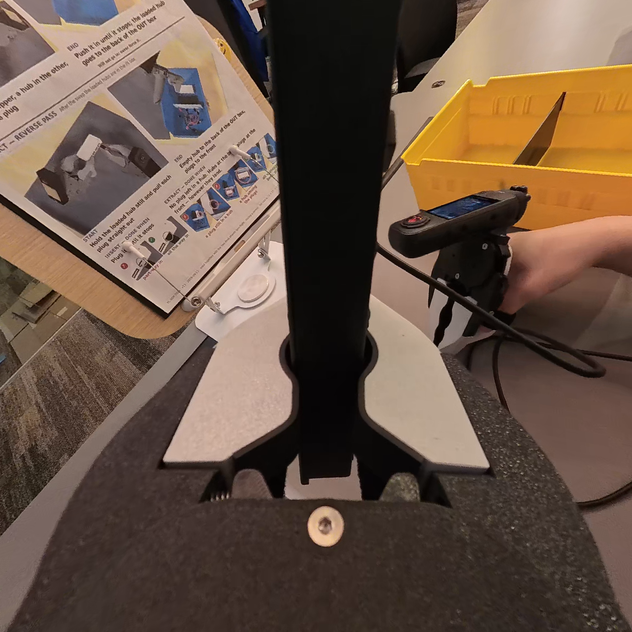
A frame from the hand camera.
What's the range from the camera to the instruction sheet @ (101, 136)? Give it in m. 0.315 meters.
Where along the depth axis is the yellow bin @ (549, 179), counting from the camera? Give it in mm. 328 millimeters.
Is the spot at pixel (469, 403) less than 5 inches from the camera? Yes.
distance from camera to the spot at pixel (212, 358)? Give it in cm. 9.1 centimeters.
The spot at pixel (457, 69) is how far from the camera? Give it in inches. 31.1 inches.
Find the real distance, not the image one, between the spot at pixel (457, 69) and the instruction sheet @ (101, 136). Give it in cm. 90.5 centimeters.
